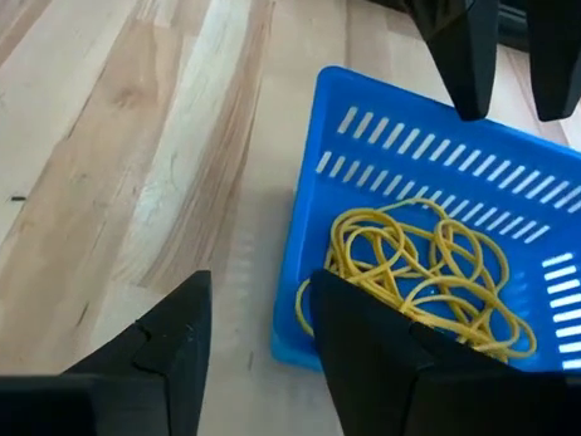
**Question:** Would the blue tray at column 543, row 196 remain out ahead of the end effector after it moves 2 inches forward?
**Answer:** Yep.

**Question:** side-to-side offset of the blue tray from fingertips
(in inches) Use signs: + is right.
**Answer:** 5.3

